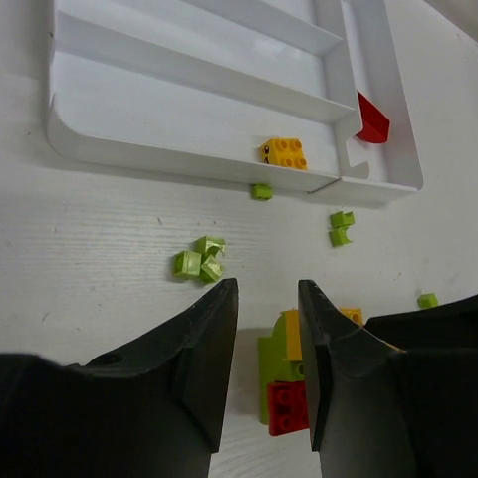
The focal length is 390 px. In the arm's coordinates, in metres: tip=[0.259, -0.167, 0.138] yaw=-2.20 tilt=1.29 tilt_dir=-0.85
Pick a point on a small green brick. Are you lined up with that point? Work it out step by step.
Small green brick: pixel (187, 266)
Going straight down, the gripper lands at: (152, 323)
Offset right in the picture ≈ 0.015 m
Offset up in the picture ≈ 0.038 m
Picture right, in the arm's axes = (cos(yaw), sin(yaw)) = (cos(-2.20), sin(-2.20)) = (-0.589, -0.808)
Picture up, in the arm's axes = (-sin(yaw), cos(yaw)) = (0.808, -0.589)
Move = offset right × picture right + offset up × picture up = 0.015 × (-0.589, -0.808) + 0.038 × (0.808, -0.589) = (0.022, -0.035) m
Target = tip + move = (0.259, -0.167) + (0.022, -0.035) = (0.281, -0.202) m
Length of the move = √(0.022² + (-0.035)²) = 0.041 m
Lined up (within 0.02 m)? 0.041 ≥ 0.02, so no
